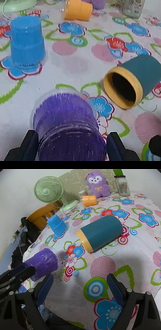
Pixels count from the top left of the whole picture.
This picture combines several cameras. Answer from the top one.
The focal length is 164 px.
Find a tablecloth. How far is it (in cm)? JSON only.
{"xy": [5, 119], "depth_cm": 21.9}
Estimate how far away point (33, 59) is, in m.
0.281
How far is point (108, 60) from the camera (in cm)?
33.0
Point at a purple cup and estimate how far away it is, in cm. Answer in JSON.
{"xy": [68, 135], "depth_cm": 11.2}
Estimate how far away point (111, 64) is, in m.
0.323
